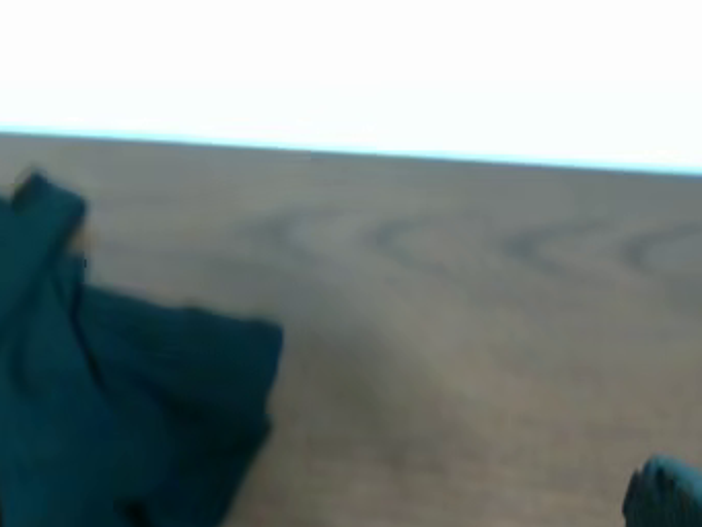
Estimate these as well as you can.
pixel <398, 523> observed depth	394 millimetres.
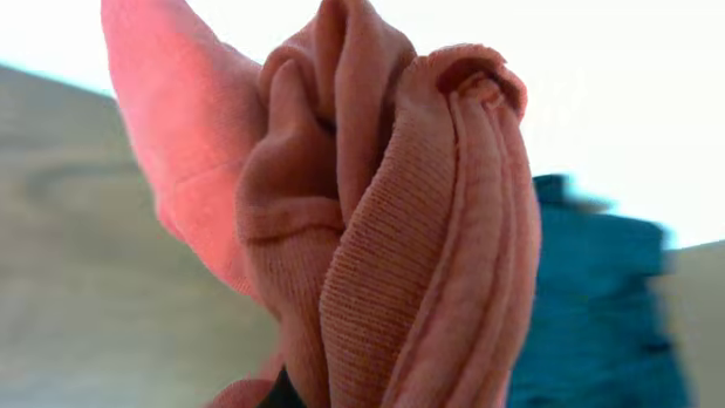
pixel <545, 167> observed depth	401 millimetres.
